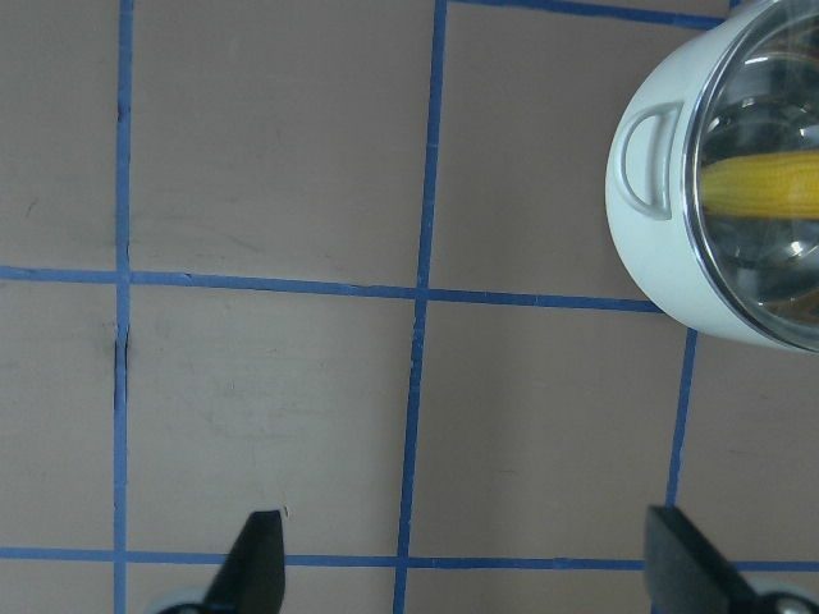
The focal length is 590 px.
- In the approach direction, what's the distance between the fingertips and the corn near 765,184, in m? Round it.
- About 0.27 m
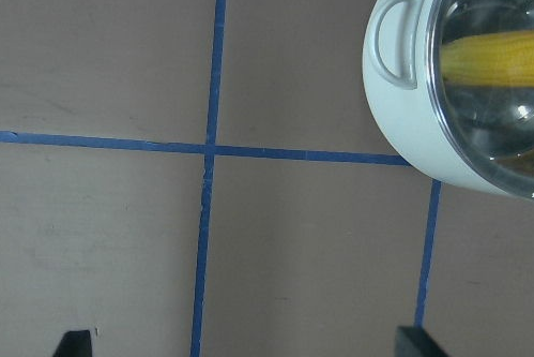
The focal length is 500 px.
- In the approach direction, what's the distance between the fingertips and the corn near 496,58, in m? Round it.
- About 0.27 m
